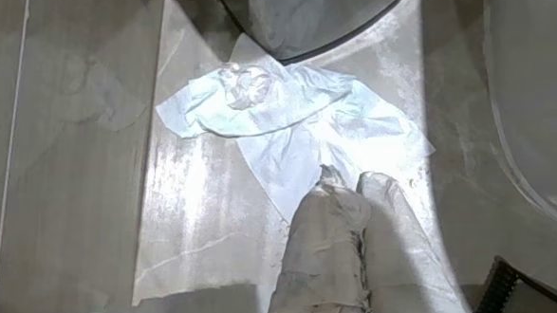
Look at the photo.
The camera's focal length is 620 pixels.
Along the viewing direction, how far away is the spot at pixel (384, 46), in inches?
Around 26.1 inches.

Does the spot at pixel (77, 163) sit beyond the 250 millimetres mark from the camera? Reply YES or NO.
YES.

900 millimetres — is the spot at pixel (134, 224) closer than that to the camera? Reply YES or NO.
YES.

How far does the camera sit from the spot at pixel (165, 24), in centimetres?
Around 67.3 centimetres.

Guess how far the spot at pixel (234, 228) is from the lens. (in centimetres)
Around 63.4 centimetres.

